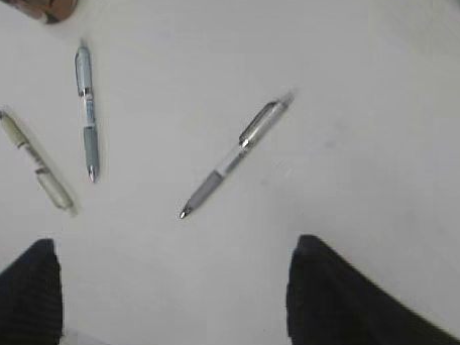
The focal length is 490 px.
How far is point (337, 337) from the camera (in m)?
0.090
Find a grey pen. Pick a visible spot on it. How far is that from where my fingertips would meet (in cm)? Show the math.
Where the fingertips would meet: pixel (171, 250), depth ≈ 12.1 cm
Grey pen: pixel (273, 110), depth ≈ 43.1 cm
Forward = object depth − fingertip depth = 43.1 − 12.1 = 31.0 cm
Right of the fingertips ≈ 8.6 cm
Down from the fingertips ≈ -5.7 cm
Distance = √(forward² + right² + down²) = √(31.0² + 8.6² + (-5.7)²) = 32.7 cm
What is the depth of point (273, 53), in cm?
43.9
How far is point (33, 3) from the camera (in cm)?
46.8
